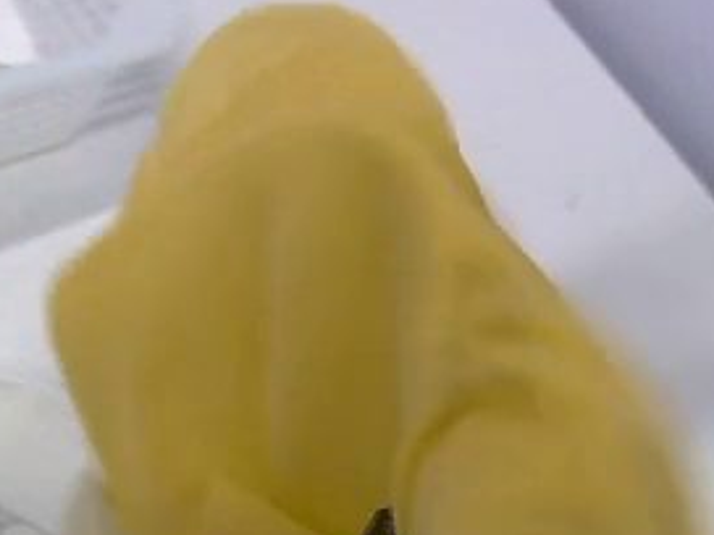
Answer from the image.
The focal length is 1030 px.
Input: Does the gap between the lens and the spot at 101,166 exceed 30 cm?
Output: Yes
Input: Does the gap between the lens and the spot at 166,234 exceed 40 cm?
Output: No
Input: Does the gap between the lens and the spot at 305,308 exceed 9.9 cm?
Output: Yes
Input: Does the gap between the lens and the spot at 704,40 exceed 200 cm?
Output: No
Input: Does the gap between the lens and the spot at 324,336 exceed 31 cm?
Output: No
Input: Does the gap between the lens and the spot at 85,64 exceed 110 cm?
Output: No
